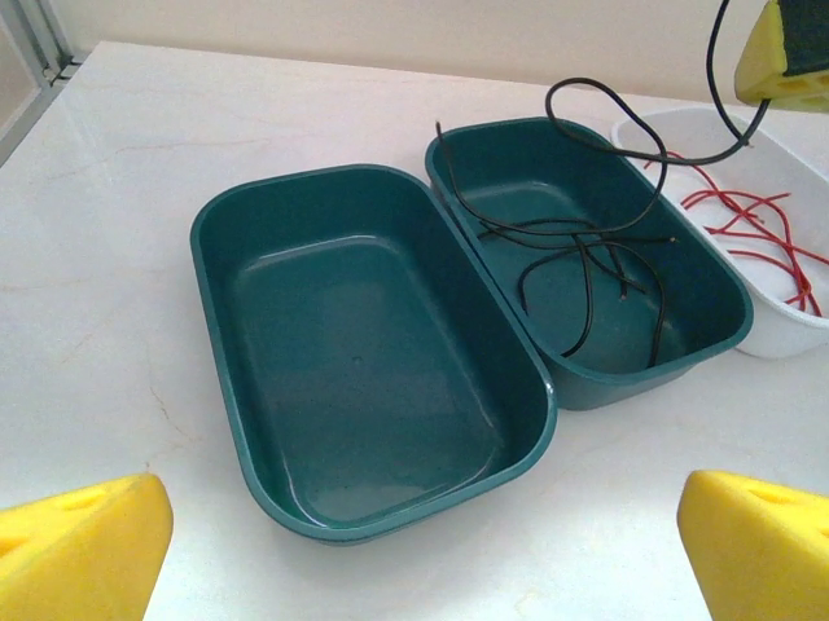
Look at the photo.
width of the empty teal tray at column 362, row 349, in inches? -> It measures about 6.4 in.
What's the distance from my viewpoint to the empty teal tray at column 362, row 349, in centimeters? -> Looks like 34.7 cm.
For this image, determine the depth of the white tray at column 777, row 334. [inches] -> Around 13.6 in.
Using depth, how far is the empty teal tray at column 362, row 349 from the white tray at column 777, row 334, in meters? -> Roughly 0.285 m.
